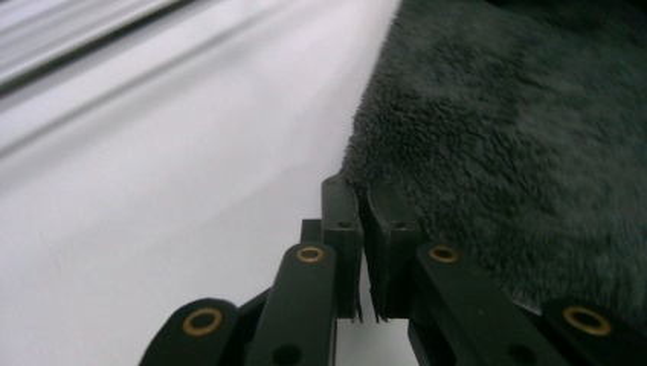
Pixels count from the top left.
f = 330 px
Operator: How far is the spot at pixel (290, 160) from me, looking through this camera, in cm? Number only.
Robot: 13.1
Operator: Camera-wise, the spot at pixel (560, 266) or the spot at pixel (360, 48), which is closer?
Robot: spot at pixel (560, 266)
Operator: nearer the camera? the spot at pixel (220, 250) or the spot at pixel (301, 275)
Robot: spot at pixel (301, 275)
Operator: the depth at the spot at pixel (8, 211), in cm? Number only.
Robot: 11.7
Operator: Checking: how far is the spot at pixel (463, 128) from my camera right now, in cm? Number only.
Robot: 12.2
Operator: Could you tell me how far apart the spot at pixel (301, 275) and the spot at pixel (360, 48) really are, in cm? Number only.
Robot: 12.2
